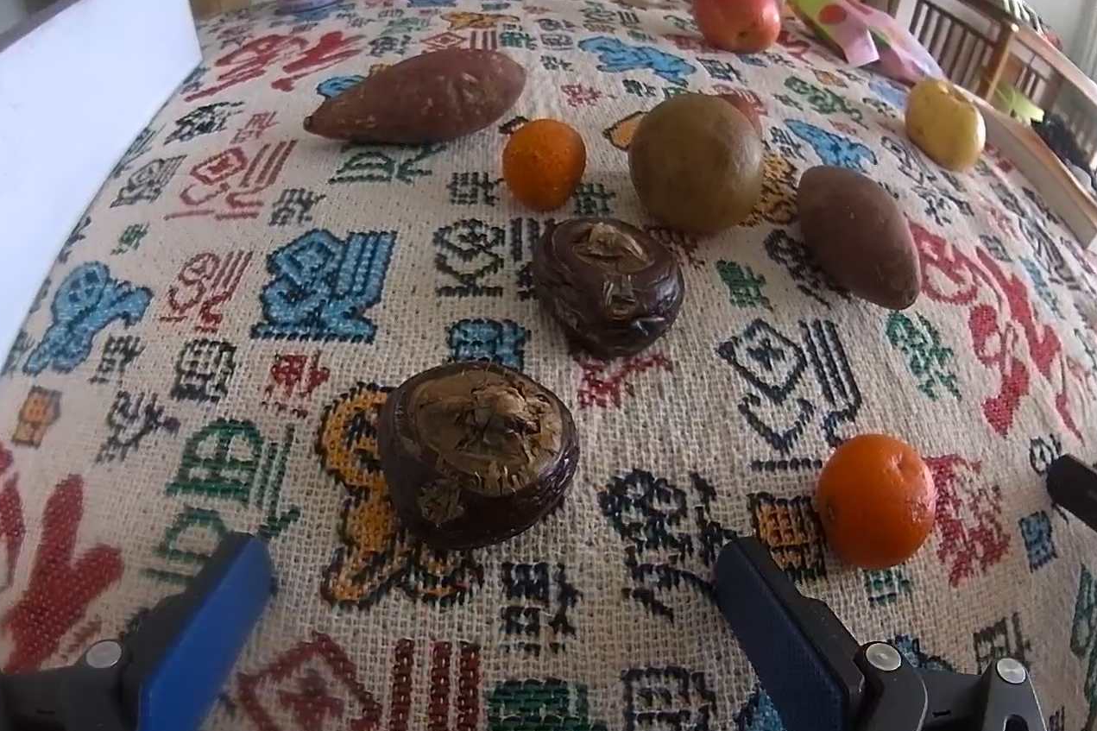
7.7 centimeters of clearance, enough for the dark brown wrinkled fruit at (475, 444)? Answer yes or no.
yes
